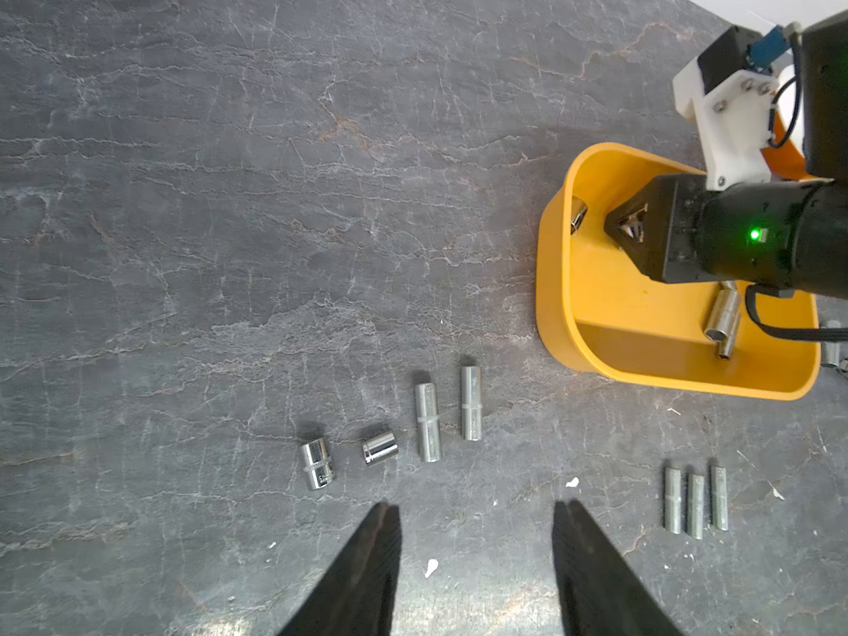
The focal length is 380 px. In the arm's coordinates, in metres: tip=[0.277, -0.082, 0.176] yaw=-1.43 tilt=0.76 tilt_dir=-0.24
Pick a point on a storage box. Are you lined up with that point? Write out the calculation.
Storage box: pixel (639, 324)
Where the gripper would land if lowered vertically: (393, 444)
Offset right in the image ≈ 0.212 m
Offset up in the image ≈ 0.085 m
Image right, in the arm's axes = (cos(yaw), sin(yaw)) = (cos(-1.43), sin(-1.43)) = (0.140, -0.990)
Image up, in the arm's axes = (-sin(yaw), cos(yaw)) = (0.990, 0.140)
Move = offset right × image right + offset up × image up = 0.212 × (0.140, -0.990) + 0.085 × (0.990, 0.140) = (0.114, -0.198) m
Target = tip + move = (0.277, -0.082) + (0.114, -0.198) = (0.391, -0.280) m
Length of the move = √(0.114² + (-0.198)²) = 0.228 m
Lined up (within 0.02 m)? 0.228 ≥ 0.02, so no
